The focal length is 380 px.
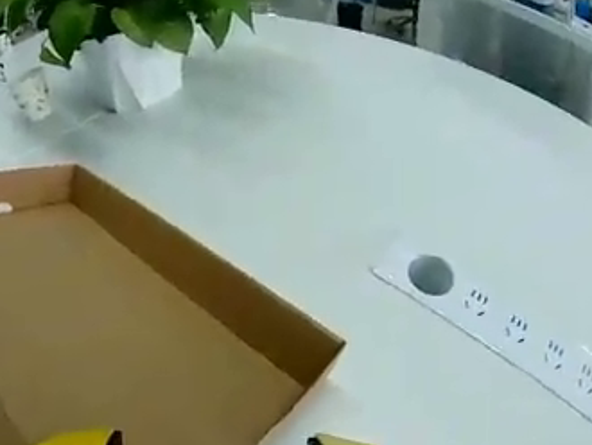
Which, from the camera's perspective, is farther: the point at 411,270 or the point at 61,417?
the point at 411,270

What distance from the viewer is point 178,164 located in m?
0.40

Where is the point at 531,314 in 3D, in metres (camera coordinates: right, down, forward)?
(0.206, 0.070, 0.273)

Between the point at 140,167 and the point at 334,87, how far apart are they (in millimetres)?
320

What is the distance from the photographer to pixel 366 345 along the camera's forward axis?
0.826 feet

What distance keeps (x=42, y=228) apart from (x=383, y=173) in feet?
1.10

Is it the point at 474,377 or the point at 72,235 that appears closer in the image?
the point at 474,377

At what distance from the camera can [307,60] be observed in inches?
25.45

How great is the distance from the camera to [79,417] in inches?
5.26

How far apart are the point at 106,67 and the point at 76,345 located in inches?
15.92

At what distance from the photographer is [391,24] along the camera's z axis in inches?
145.97

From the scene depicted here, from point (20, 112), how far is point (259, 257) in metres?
0.58

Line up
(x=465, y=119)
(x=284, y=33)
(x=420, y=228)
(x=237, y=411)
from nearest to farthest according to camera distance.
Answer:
1. (x=237, y=411)
2. (x=420, y=228)
3. (x=465, y=119)
4. (x=284, y=33)

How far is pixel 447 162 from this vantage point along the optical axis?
421mm

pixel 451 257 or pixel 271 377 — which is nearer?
pixel 271 377

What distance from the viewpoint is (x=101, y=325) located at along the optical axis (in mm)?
197

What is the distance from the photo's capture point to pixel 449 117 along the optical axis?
508 mm

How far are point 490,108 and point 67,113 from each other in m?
0.69

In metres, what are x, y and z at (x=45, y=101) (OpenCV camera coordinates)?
(-0.401, -0.216, 0.507)

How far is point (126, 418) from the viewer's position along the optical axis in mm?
145

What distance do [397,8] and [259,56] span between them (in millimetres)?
3817

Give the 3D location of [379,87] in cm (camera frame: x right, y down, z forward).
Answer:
(13.9, -21.3, 56.7)

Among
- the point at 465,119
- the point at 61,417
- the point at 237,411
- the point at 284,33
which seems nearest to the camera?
the point at 61,417
